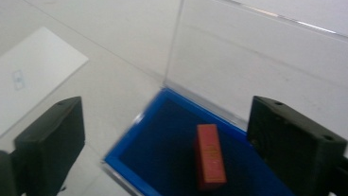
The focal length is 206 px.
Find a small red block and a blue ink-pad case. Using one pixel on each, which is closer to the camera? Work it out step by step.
Small red block: at (209, 156), depth ≈ 12.3 cm
Blue ink-pad case: at (160, 170), depth ≈ 15.1 cm
Compare the depths: 12.3 < 15.1
Answer: small red block
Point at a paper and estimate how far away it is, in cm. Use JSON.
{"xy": [8, 91], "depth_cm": 23.3}
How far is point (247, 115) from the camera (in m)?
0.180
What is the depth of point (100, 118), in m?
0.199
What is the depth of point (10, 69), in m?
0.250
